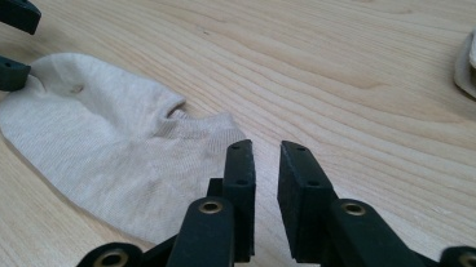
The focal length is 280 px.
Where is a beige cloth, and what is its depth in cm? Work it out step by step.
Position in the image: (95, 124)
Opposite edges: (77, 204), (145, 78)
Span in the image = √((145 - 77)² + (204 - 78)²) = 143 px
Actual span ≈ 8.4 cm
Distance from the camera = focal length · actual span / span in the image = 280 · 8.4 / 143 = 16.4 cm
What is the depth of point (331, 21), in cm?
22.5
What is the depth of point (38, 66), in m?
0.18
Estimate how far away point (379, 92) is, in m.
0.18
